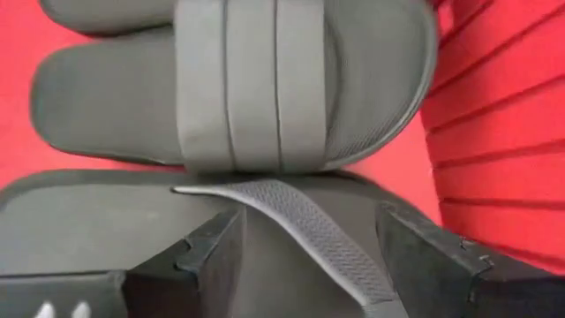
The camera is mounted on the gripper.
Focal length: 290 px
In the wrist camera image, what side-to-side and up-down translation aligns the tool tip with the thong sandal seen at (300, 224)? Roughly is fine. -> Left 0 centimeters / down 2 centimeters.
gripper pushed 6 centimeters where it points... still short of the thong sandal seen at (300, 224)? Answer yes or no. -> No.
